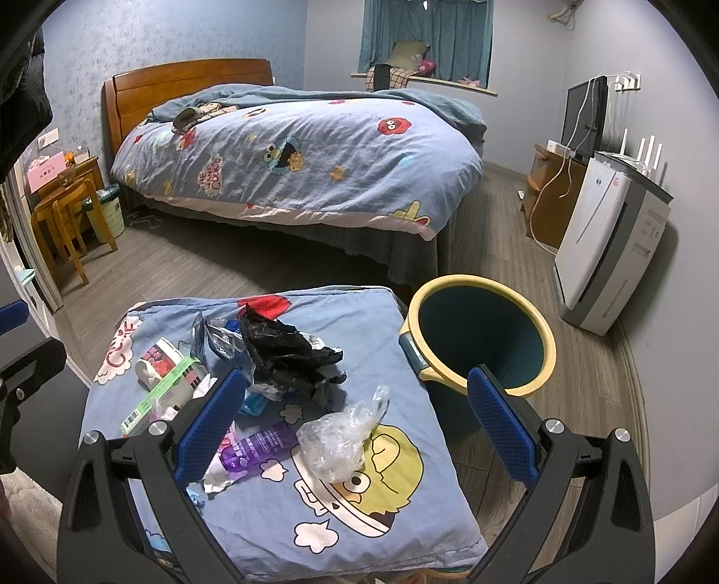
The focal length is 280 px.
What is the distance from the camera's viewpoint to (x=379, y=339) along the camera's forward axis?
1.322ft

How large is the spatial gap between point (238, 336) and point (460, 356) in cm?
46.9

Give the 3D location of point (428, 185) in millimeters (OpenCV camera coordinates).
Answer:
(130, -197, 460)

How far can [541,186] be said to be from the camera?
1112 millimetres

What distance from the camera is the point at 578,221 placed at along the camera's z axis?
31.25 inches

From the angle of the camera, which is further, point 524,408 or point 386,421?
point 386,421

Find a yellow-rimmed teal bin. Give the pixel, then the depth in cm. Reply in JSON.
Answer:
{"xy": [483, 332], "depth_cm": 52.5}

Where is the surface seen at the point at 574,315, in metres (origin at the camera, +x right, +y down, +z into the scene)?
(0.783, 0.076, 0.758)

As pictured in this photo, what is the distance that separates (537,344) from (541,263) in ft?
2.991

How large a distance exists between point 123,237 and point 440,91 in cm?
311.8

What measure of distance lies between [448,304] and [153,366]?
507 mm

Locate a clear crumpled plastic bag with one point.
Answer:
[337, 442]

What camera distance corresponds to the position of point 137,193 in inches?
46.84

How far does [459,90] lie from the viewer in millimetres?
2187

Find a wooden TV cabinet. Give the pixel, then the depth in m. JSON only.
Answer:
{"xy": [548, 202], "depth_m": 1.105}

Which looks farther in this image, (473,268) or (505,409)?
(473,268)

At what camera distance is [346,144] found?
589 millimetres

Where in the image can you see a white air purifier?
(611, 242)

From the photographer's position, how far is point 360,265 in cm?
95.0

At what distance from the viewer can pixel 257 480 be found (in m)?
0.240

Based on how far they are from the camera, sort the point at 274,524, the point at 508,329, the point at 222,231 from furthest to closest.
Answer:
the point at 222,231 > the point at 508,329 > the point at 274,524
